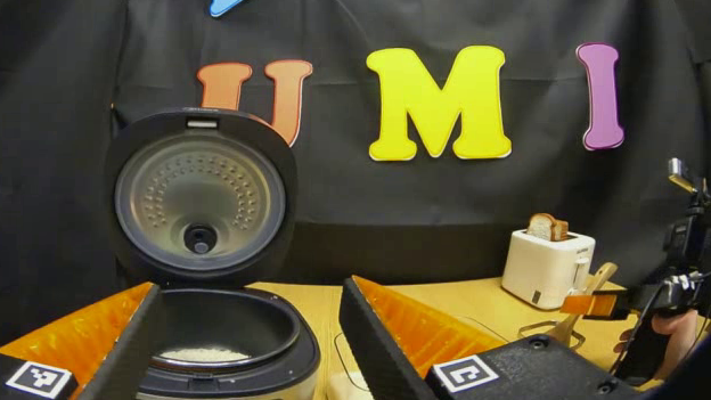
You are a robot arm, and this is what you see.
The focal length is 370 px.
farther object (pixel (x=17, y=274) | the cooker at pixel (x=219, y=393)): Pixel (x=17, y=274)
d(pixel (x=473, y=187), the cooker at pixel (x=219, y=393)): 71.1 centimetres
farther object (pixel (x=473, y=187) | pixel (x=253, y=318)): Pixel (x=473, y=187)
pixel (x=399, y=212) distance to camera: 83.1 centimetres
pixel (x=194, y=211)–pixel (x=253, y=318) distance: 16.6 centimetres
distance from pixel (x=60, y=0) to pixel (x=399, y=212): 113.0 centimetres
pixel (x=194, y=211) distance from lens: 39.0 centimetres
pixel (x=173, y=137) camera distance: 33.0 centimetres
